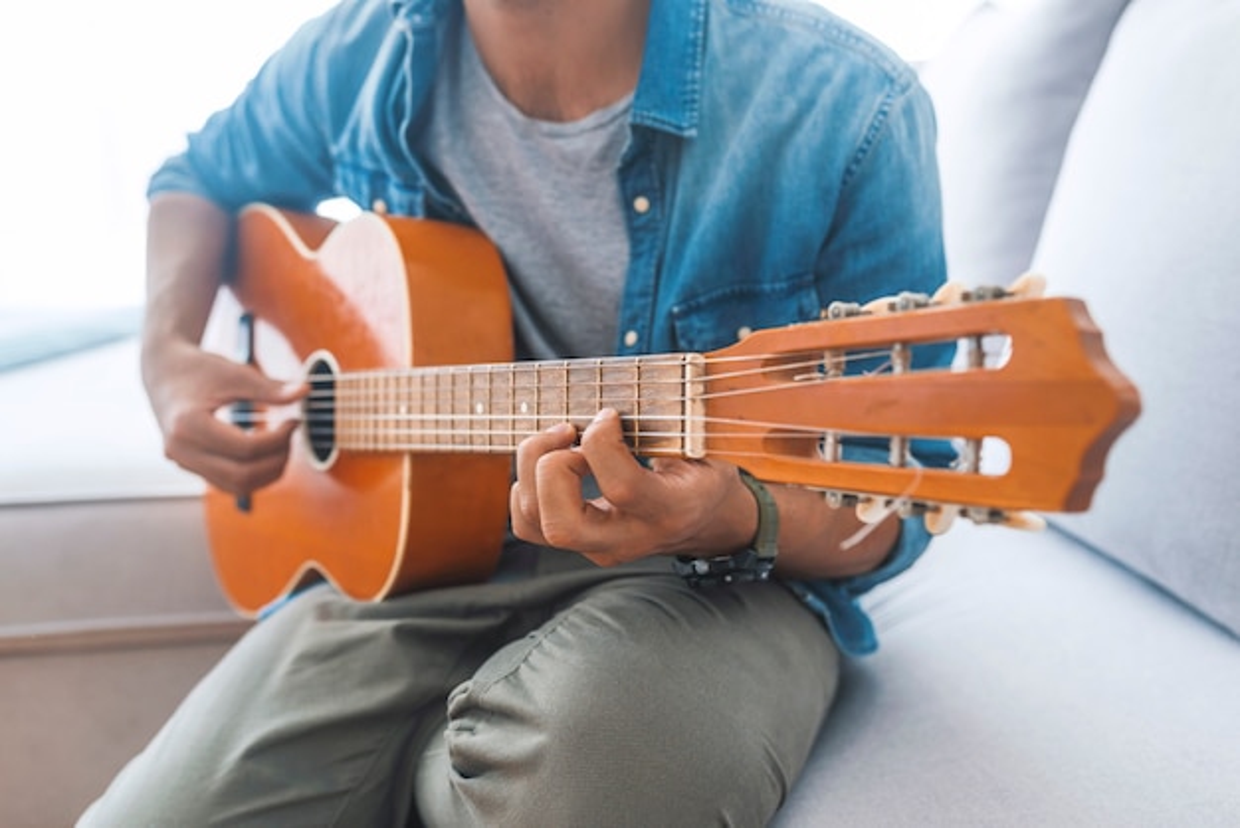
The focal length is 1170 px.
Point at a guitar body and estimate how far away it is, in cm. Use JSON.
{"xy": [363, 329], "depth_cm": 80.8}
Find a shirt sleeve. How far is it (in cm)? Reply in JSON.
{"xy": [878, 268], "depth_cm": 71.1}
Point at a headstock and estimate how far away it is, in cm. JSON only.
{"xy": [900, 403], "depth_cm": 48.5}
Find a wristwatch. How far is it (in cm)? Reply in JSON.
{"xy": [745, 557], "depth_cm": 65.2}
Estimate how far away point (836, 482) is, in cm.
50.7
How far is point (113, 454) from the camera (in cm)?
101.5
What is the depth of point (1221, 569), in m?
0.705
